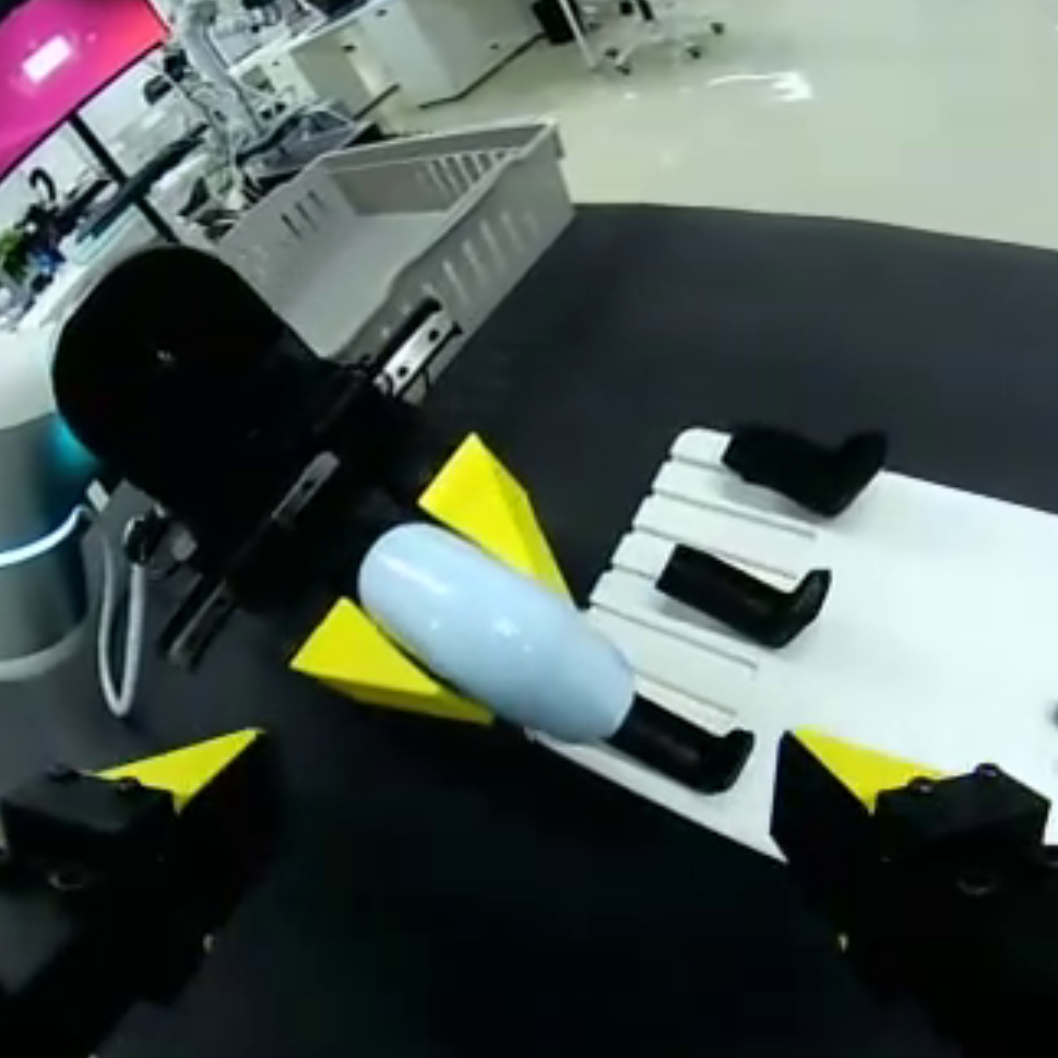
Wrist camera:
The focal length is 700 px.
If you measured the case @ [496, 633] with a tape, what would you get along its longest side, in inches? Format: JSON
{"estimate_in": 2.2}
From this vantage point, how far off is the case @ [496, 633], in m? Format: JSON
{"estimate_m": 0.115}
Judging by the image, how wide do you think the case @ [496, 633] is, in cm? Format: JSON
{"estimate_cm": 2.4}
